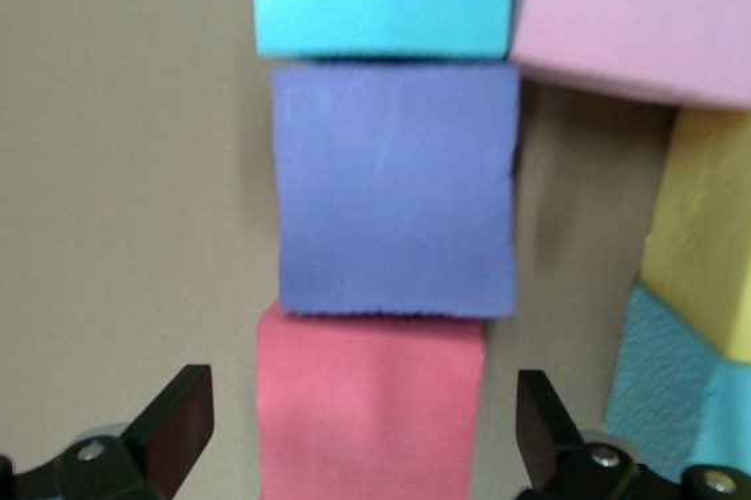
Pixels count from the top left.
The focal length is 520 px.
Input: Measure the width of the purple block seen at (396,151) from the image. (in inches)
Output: 2.2 inches.
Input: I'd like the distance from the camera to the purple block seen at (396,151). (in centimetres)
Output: 12.3 centimetres.
